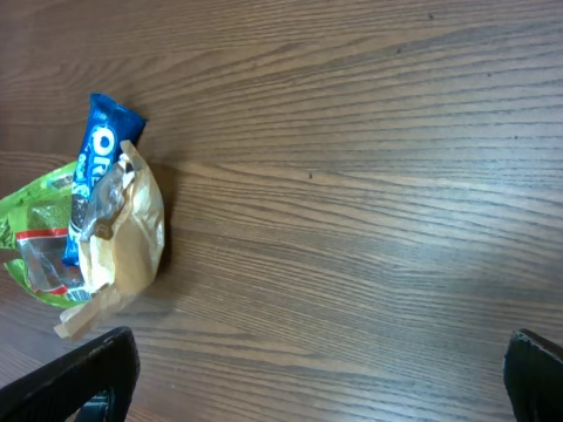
Would the tan packet at (123, 247) have a bigger row number than the blue packet at (115, 127) in an image array where row 0 is the top?
Yes

Relative to the blue packet at (115, 127), is steering to the right a move away from or toward it?
Away from

Which half of the photo should I crop off to remove the tan packet at (123, 247), left or right?
Left

To remove the blue packet at (115, 127) from the shot by discarding one half, left or right, which half goes?
Left

